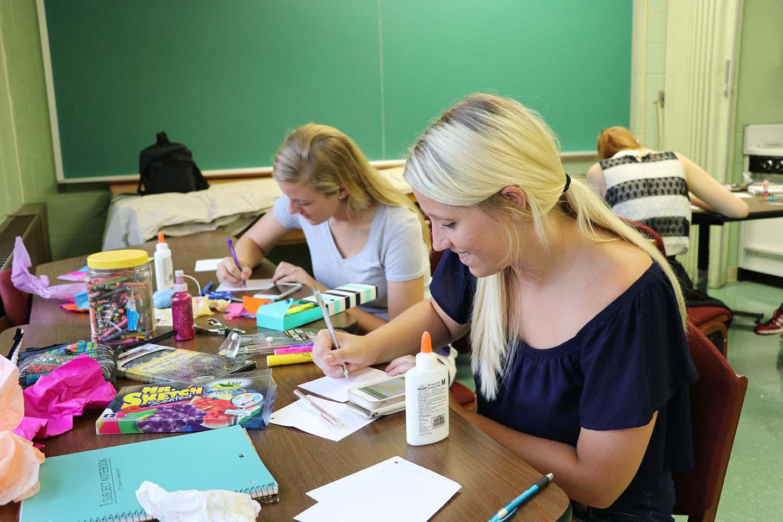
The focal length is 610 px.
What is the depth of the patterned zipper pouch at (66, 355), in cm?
116.3
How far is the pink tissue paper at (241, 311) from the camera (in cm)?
162.7
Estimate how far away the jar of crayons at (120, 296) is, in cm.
136.5
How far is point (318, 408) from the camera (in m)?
1.01
